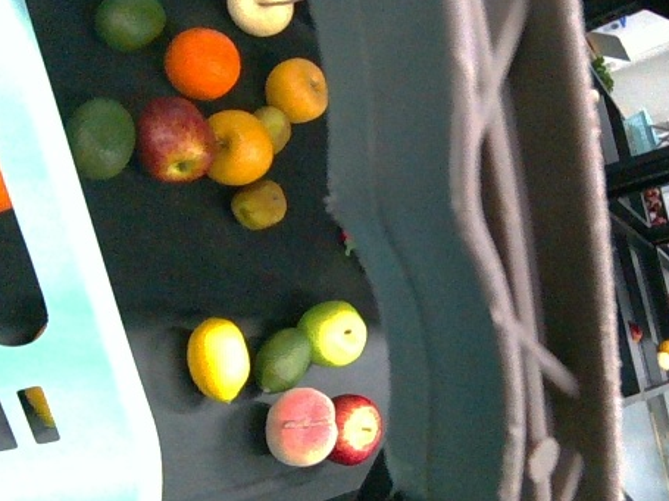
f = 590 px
### 4 centimetres wide hole, the lemon @ [216, 353] pass or not
[A] Yes [B] No
[B]

### Find the true width of the orange @ [203, 60].
[A] 8 centimetres [B] 5 centimetres [C] 3 centimetres [D] 4 centimetres
[A]

### What's the depth to the lemon @ [216, 353]?
[A] 106 centimetres [B] 55 centimetres
[B]

